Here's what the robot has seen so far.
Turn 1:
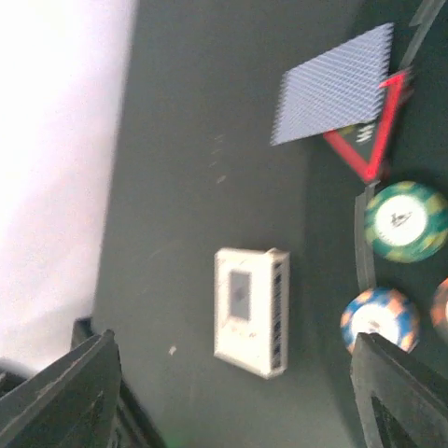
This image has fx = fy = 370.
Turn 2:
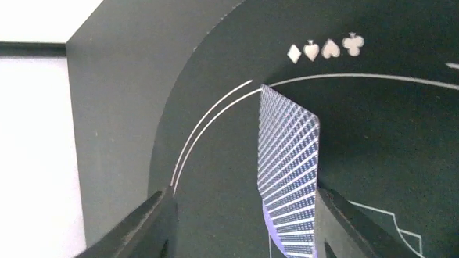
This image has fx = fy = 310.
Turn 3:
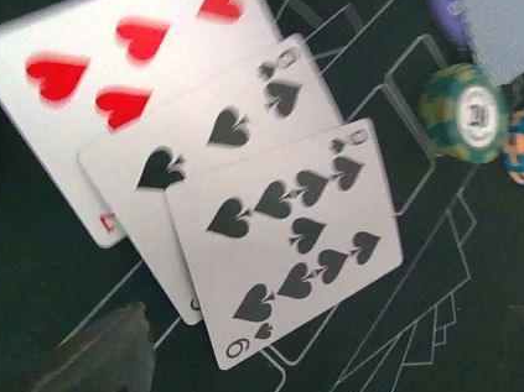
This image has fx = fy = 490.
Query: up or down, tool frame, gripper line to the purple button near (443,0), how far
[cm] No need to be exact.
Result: 4 centimeters up
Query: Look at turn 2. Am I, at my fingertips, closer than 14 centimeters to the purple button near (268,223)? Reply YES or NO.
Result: YES
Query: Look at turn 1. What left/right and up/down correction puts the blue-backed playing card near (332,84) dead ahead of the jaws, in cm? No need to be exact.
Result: 6 centimeters right, then 5 centimeters up
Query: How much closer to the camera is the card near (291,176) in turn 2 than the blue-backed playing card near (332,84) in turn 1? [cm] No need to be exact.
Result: 9 centimeters
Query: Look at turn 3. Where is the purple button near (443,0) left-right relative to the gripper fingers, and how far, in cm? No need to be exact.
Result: 5 centimeters right
